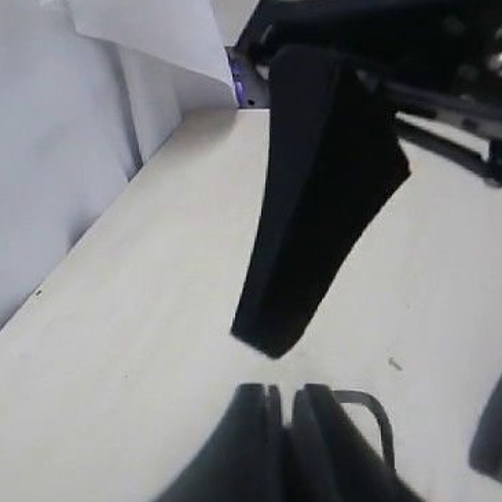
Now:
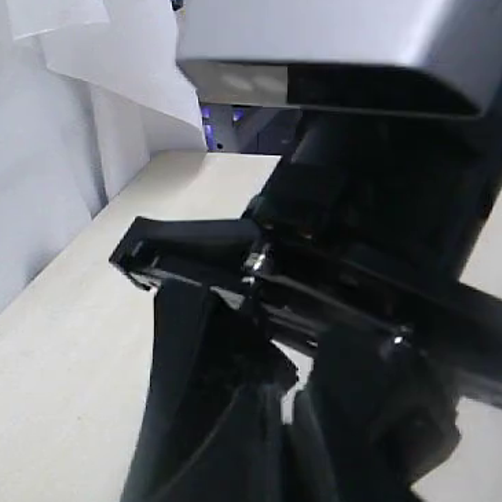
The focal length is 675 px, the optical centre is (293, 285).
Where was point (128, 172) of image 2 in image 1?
[162, 133]
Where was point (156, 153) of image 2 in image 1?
[187, 113]
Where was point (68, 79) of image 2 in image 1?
[97, 42]
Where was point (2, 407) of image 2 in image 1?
[52, 368]
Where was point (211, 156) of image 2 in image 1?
[243, 112]
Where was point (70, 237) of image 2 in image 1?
[109, 200]
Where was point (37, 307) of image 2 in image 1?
[80, 271]
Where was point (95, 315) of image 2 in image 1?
[136, 277]
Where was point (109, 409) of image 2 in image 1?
[154, 367]
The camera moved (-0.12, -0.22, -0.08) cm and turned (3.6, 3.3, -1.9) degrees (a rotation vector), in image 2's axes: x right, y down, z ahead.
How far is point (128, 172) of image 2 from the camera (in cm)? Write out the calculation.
In image 1: (162, 133)
Lens distortion: small
Corrected for the turn = (162, 133) rotated by (-3.6, -3.3, 1.9) degrees = (127, 170)
Parallax in y = 170 - 172 = -2 px, too small to triangulate
Depth by eye: about 98.1 cm
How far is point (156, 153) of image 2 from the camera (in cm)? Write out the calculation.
In image 1: (187, 113)
Lens distortion: small
Corrected for the turn = (187, 113) rotated by (-3.6, -3.3, 1.9) degrees = (154, 152)
Parallax in x = 154 - 156 = -2 px, too small to triangulate
Depth by eye: about 106.5 cm
